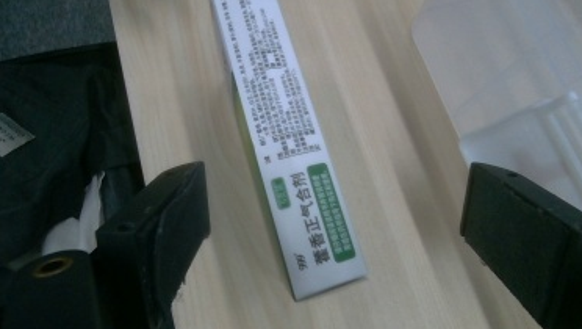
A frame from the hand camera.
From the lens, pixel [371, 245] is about 213 millimeters away.
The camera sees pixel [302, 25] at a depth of 249 millimeters.
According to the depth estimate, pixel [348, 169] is 224 millimeters from the camera.
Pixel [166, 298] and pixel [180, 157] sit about 156 millimeters from each other.
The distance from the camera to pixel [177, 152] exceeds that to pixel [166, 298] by 146 millimeters.
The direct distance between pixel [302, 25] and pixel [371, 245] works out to 163 millimeters.
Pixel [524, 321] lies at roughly 212 millimeters from the camera.
